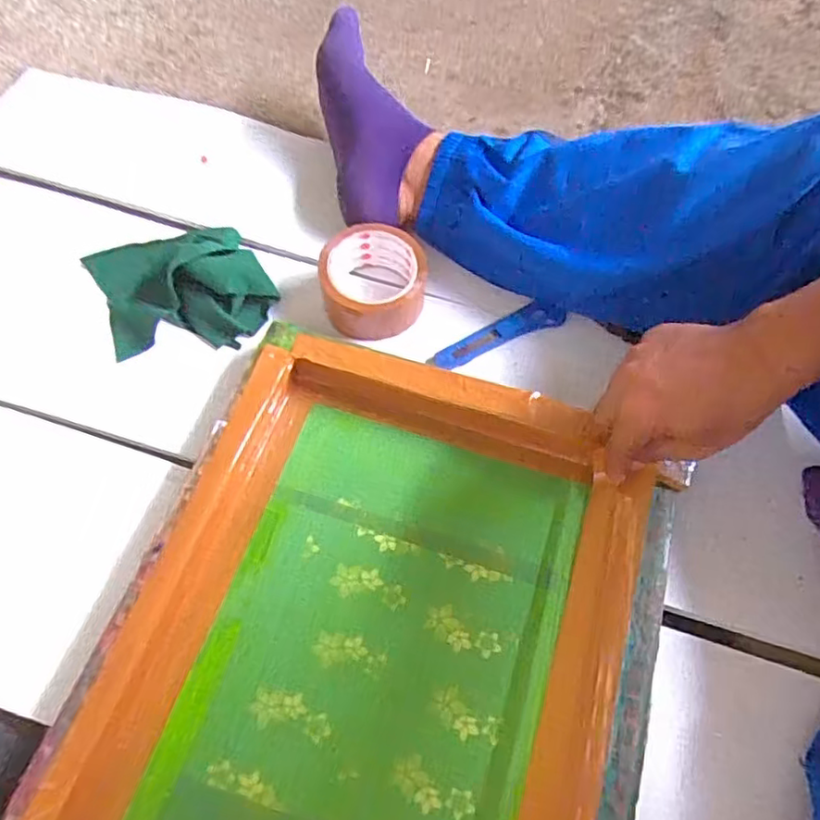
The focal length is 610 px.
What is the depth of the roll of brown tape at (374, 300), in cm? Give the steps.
Endpoints: (372, 223), (372, 341)
Real span ~ 10.9 cm
Apparent span = 341 - 223 = 118 px
Depth = focal length * real span / apparent span = 610 * 10.9 / 118 = 56.3 cm
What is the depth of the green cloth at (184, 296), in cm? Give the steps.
Endpoints: (109, 319), (275, 285)
Real span ~ 15.8 cm
Apparent span = sqrt((275 - 109)**2 + (319 - 285)**2) = 169 px
Depth = focal length * real span / apparent span = 610 * 15.8 / 169 = 57.0 cm
